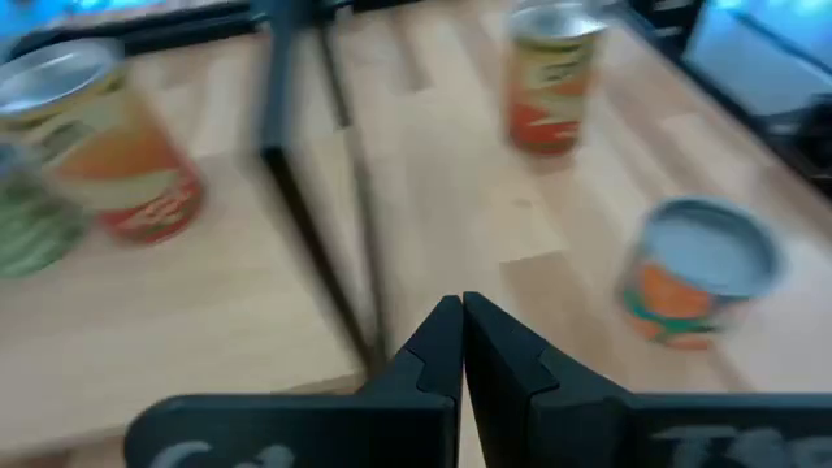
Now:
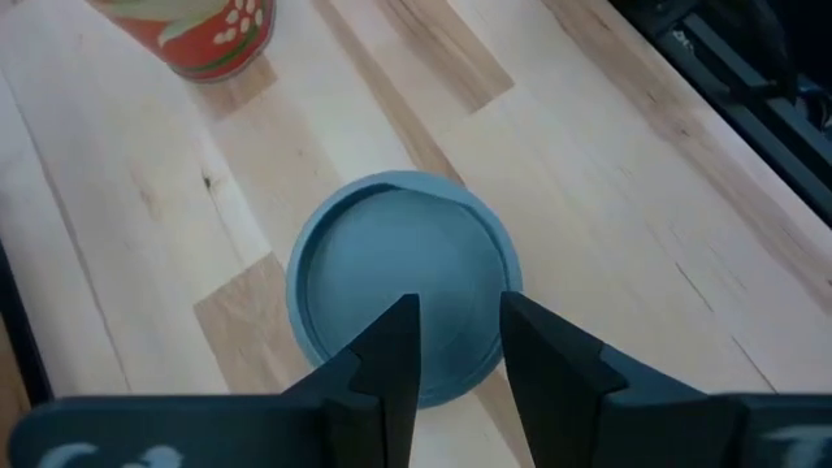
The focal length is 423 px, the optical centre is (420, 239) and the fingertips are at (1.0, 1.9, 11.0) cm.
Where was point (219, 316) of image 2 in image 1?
[517, 274]
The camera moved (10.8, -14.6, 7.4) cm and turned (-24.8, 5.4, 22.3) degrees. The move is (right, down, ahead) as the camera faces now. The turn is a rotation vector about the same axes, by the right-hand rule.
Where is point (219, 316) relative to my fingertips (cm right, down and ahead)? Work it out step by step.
Same point in image 1: (517, 274)
Lens distortion: small
Without the rotation = (517, 274) rotated by (24.8, -5.4, -22.3) degrees = (451, 55)
Parallax in y = 55 - 316 = -261 px
Pixels from centre = 55 - 239 = -184 px
Depth = (focal length · move down - pixels from centre · move ahead) / parallax = (423 · (-14.6) - (-184) · 7.4) / (-261) = (-6175.8 - (-1361.6)) / (-261) = -4814.2 / (-261) = 18.4 cm
Right of the camera = (x - centre x) · depth / focal length = (219 - 420) · 18.4 / 423 = -8.7 cm
Down from the camera = (y - centre y) · depth / focal length = (316 - 239) · 18.4 / 423 = 3.3 cm
From the fingertips = (right, down, depth) - fingertips = (-8.7, 3.3, 18.4) - (1.0, 1.9, 11.0) = (-9.7, 1.4, 7.4) cm
Between the fingers? no
